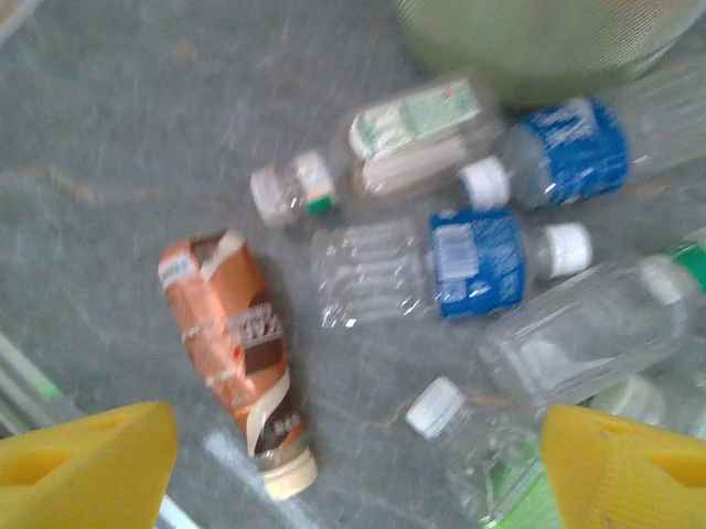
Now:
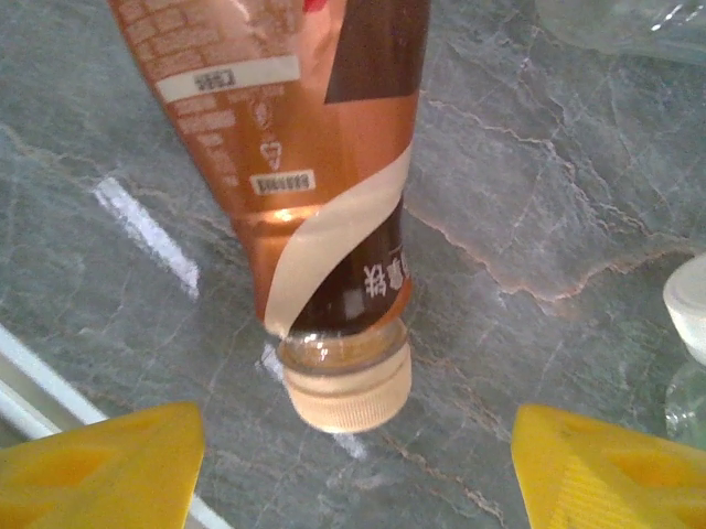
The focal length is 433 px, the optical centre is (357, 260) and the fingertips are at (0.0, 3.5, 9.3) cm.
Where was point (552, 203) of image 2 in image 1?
[369, 382]
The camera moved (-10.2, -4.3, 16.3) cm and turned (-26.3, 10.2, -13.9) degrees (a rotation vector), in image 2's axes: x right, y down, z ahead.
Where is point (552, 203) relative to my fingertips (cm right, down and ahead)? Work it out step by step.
In image 1: (369, 382)
Lens distortion: small
With the camera's turn undone = (369, 382) rotated by (26.3, -10.2, 13.9) degrees = (286, 171)
Parallax in x = 286 - 552 = -266 px
Pixels from centre = 286 - 357 = -71 px
Depth = (focal length * move right - pixels from centre * move ahead) / parallax = (433 * (-10.2) - (-71) * 16.3) / (-266) = (-4416.6 - (-1157.3)) / (-266) = -3259.3 / (-266) = 12.3 cm
Right of the camera = (x - centre x) * depth / focal length = (552 - 357) * 12.3 / 433 = 5.5 cm
Down from the camera = (y - centre y) * depth / focal length = (203 - 260) * 12.3 / 433 = -1.6 cm
From the fingertips = (right, down, depth) - fingertips = (5.5, -1.6, 12.3) - (0.0, 3.5, 9.3) = (5.5, -5.1, 3.0) cm
If I closed now, would that point be between the fingertips? no
